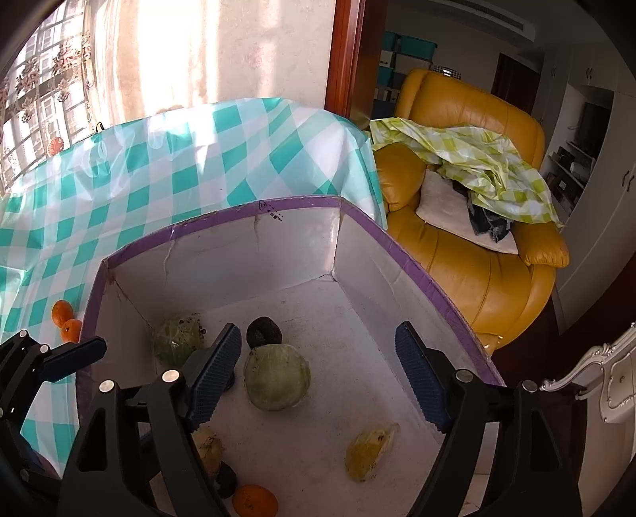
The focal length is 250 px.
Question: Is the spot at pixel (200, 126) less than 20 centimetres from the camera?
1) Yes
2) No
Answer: 2

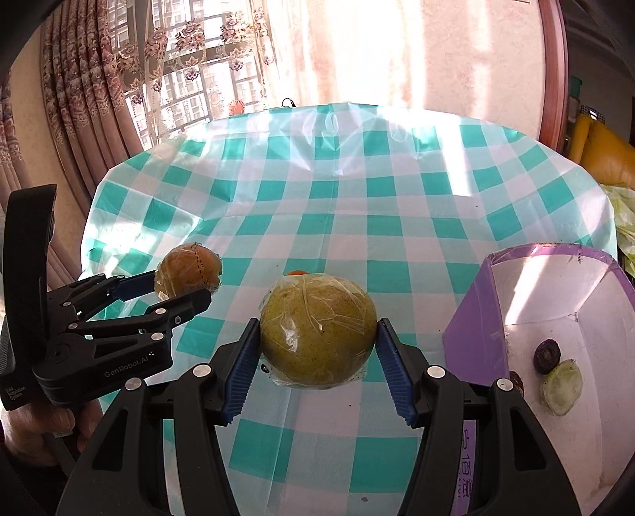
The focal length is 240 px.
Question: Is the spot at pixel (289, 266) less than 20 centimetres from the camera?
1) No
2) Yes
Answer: 1

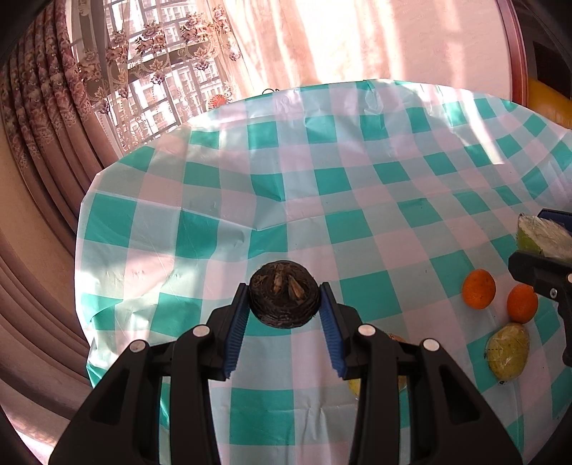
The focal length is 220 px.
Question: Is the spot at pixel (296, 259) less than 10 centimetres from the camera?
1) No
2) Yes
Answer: 1

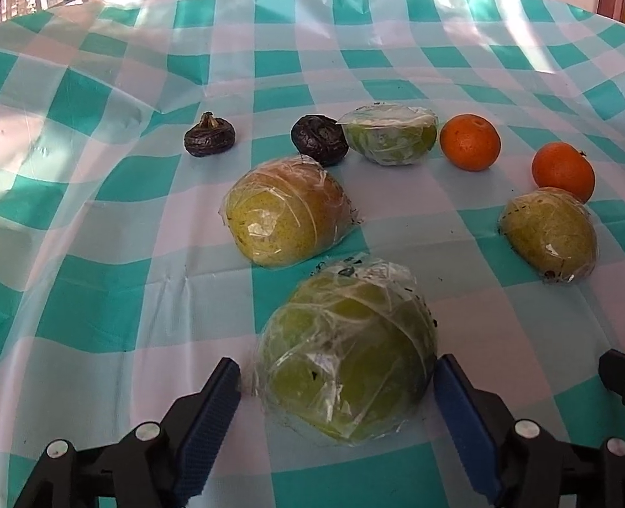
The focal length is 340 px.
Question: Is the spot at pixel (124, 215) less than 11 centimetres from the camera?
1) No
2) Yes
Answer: 1

